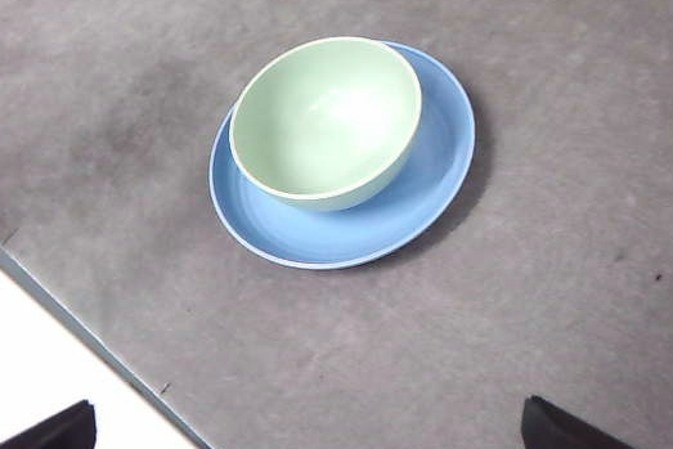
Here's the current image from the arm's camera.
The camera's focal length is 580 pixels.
<question>Which way is the green bowl at pixel (326, 121) from the gripper, left or right?</question>
<answer>right</answer>
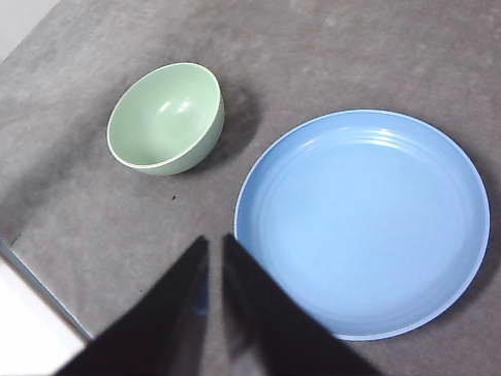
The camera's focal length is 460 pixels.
<question>Which way is the green bowl at pixel (165, 125) from the gripper, left or right?</question>
<answer>left</answer>
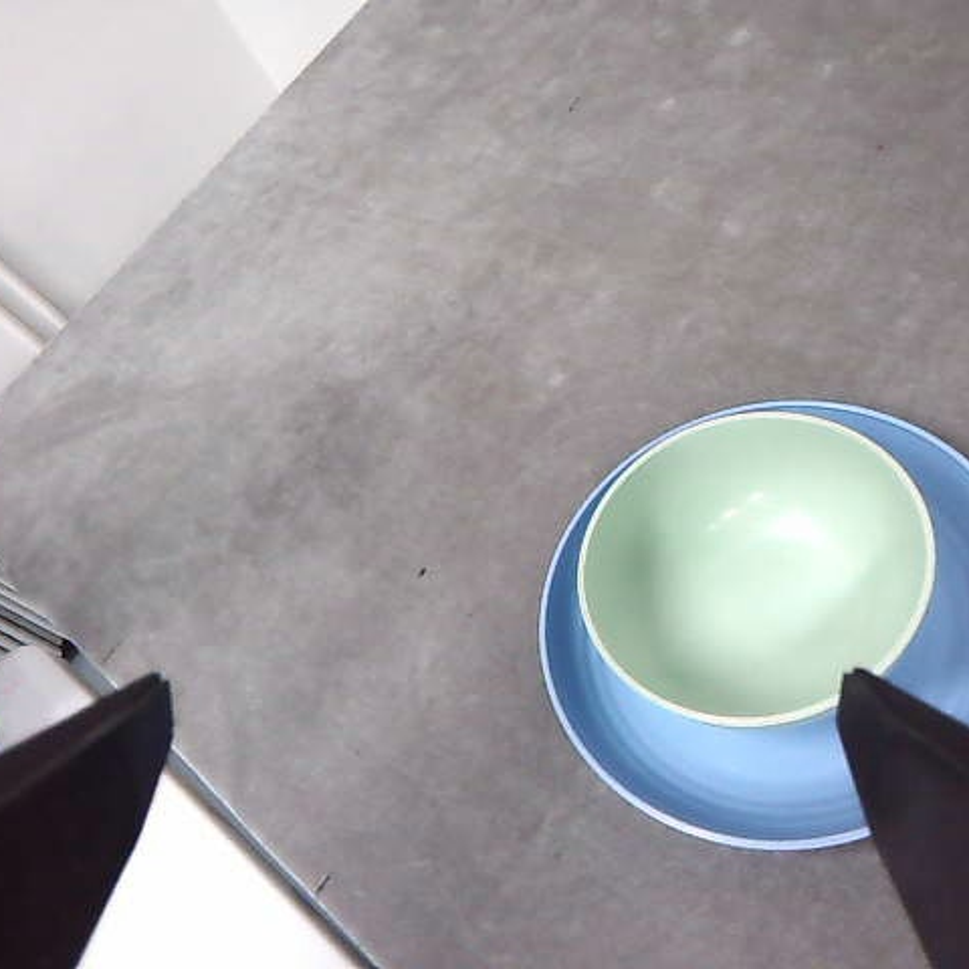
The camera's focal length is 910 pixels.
<question>Which way is the blue plate at pixel (768, 788) from the gripper, left or right?</question>
<answer>right</answer>
